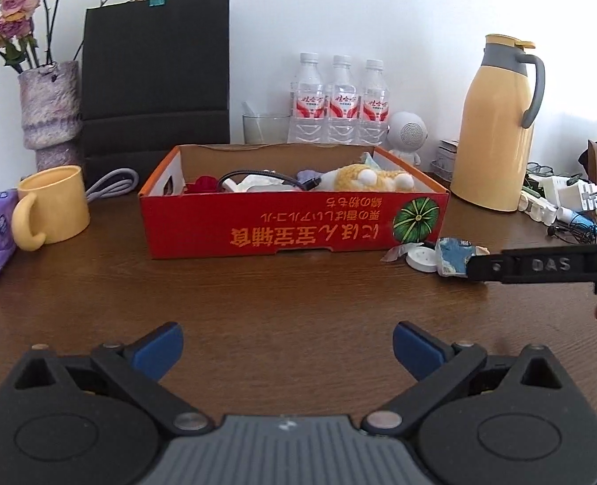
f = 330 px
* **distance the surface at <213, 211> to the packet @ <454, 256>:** 242 mm.
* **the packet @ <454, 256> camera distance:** 311 mm.
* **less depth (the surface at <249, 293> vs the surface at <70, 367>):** The surface at <70, 367>.
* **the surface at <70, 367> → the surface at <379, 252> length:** 320 mm.
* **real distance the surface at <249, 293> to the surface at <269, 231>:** 70 mm.
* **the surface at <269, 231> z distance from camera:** 322 mm.
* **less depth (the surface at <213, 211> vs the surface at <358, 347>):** The surface at <358, 347>.
